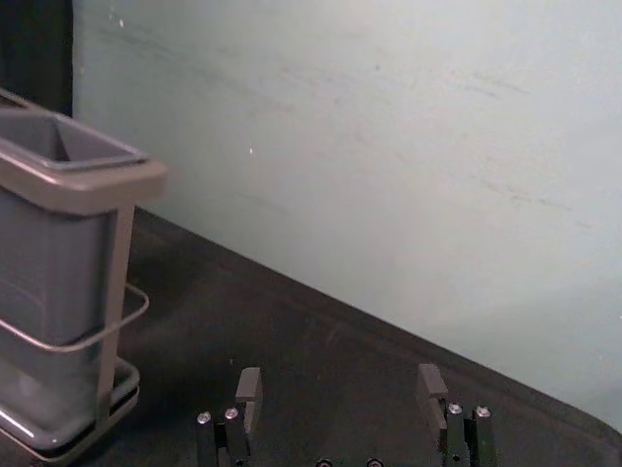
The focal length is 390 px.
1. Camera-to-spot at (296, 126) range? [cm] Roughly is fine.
70 cm
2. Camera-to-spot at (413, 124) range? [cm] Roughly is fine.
64 cm
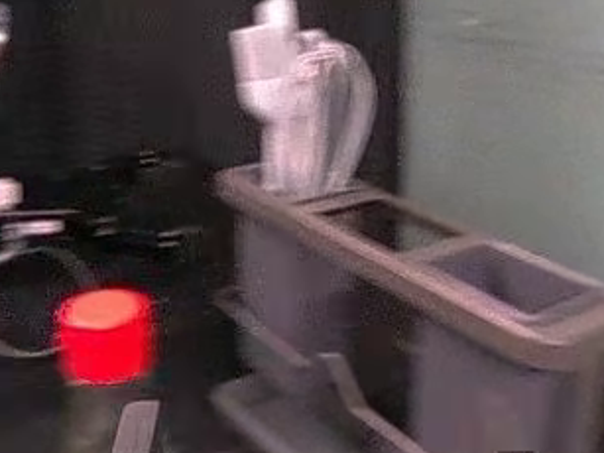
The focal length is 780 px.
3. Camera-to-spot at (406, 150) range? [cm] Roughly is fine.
112 cm
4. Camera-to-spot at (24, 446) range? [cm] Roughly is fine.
48 cm
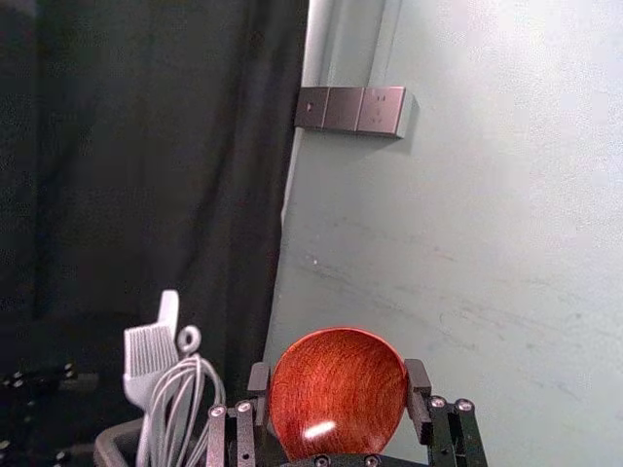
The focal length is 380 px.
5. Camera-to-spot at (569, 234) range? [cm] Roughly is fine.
56 cm
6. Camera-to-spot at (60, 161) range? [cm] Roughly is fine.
67 cm
